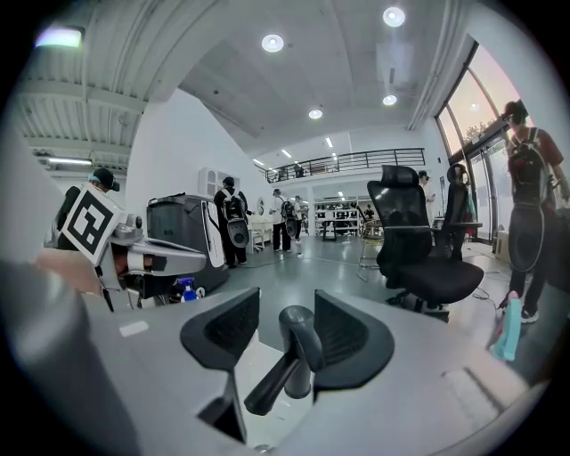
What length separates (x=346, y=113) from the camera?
4.141 m

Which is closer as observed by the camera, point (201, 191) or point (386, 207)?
point (386, 207)

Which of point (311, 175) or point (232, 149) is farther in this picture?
point (311, 175)

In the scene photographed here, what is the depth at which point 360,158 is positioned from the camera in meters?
4.781

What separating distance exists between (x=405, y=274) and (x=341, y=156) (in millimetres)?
5861

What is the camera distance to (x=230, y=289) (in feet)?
4.652

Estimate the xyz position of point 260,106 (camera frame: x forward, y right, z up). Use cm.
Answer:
(430.1, -109.5, 476.4)

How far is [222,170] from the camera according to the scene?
2787mm

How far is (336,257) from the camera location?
2537 millimetres

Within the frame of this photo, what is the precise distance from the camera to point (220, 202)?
6.725ft

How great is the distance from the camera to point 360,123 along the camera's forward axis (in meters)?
4.306

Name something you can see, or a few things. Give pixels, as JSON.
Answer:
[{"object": "black lever faucet", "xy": [298, 352]}]

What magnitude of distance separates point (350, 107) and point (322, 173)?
290.5 cm

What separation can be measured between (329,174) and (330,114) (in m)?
2.498

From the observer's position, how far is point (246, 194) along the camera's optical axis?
11.507 ft

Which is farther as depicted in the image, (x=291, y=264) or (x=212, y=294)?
(x=291, y=264)

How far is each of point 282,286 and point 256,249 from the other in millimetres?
2024

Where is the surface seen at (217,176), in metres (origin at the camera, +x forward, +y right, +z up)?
(2.535, -1.464, 1.007)
